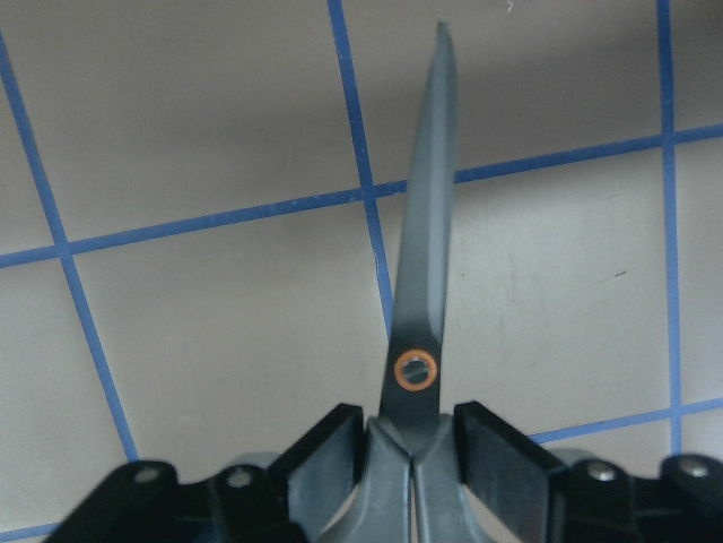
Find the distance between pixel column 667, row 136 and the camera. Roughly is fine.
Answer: It's 41 centimetres away.
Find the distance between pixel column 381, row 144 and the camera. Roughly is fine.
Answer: It's 40 centimetres away.
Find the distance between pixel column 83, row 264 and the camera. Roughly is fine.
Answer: It's 40 centimetres away.
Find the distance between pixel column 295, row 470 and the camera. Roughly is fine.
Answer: It's 10 centimetres away.
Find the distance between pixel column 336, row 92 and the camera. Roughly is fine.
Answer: It's 39 centimetres away.
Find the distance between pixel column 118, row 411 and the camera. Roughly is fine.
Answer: It's 43 centimetres away.
